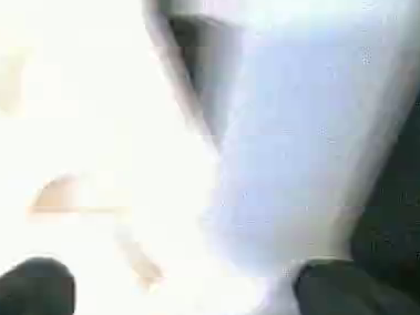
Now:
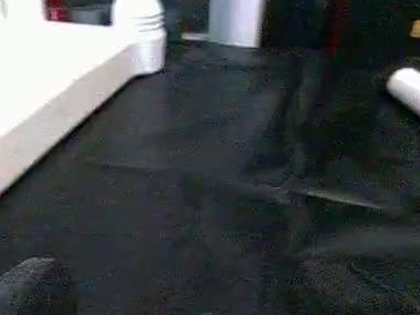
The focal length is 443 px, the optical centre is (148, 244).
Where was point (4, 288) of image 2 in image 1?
on the gripper
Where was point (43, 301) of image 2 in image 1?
on the gripper
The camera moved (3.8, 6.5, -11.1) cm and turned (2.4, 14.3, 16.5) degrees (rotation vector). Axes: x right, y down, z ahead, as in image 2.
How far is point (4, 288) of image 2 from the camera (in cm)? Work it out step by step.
In image 1: it moves with the camera, so can't triangulate
Estimated depth ≈ 7.7 cm
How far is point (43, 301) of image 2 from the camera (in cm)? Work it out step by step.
In image 1: it moves with the camera, so can't triangulate
Estimated depth ≈ 8.1 cm
